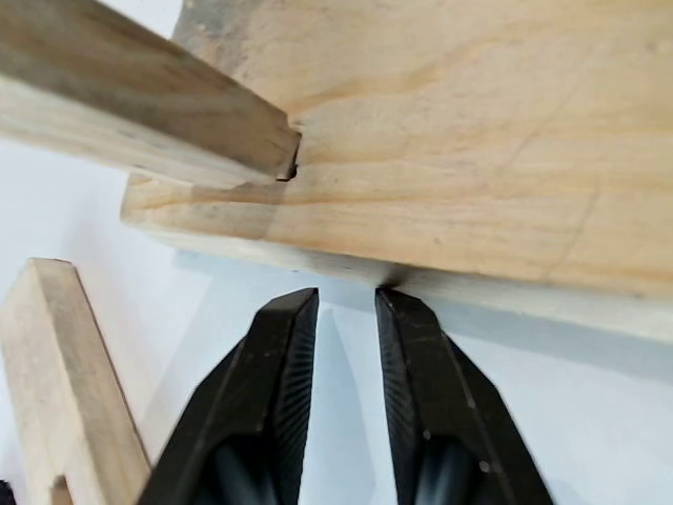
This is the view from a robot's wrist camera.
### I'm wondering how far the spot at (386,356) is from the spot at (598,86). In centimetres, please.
6.7 cm

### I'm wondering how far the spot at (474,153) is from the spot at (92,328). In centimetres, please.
21.2 cm

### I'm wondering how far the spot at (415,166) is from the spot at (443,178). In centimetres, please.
0.7 cm

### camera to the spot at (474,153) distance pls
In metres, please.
0.063 m

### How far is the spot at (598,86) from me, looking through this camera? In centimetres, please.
5.6 cm

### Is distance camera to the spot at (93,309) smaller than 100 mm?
no

